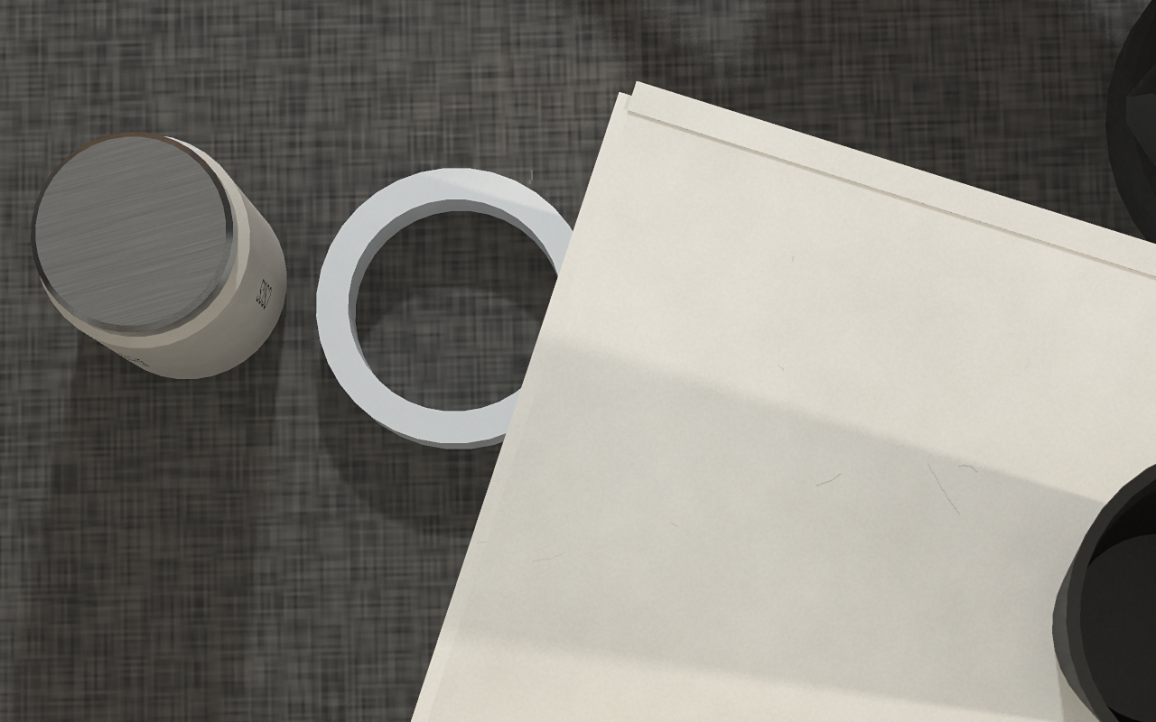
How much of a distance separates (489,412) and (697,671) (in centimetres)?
28.1

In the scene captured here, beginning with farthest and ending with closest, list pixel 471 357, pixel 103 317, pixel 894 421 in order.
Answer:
pixel 471 357 > pixel 103 317 > pixel 894 421

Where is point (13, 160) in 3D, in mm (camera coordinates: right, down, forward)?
(-207, -74, 1016)

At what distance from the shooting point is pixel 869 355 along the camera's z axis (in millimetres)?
717

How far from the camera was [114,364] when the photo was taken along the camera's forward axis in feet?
3.30

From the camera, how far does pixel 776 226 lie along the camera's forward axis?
2.368ft

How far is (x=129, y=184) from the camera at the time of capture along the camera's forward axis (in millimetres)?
894

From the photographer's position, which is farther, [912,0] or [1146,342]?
[912,0]

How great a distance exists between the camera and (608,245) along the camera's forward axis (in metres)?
0.72

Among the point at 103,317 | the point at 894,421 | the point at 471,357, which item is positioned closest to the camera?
the point at 894,421

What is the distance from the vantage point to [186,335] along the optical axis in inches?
35.70

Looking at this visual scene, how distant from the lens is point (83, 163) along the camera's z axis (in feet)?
2.94

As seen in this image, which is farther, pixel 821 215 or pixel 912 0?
pixel 912 0

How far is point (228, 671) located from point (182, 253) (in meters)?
0.18

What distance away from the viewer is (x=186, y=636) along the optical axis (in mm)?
993

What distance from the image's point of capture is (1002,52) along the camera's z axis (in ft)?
3.31

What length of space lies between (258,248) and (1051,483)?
325 millimetres

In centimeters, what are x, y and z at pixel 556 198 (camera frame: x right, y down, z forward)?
(-0.8, -5.9, 100.8)

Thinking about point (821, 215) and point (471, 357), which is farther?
point (471, 357)

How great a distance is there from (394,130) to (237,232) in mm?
127

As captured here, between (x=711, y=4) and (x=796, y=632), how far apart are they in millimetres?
366

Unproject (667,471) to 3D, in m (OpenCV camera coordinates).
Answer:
(0.023, 0.029, 0.715)
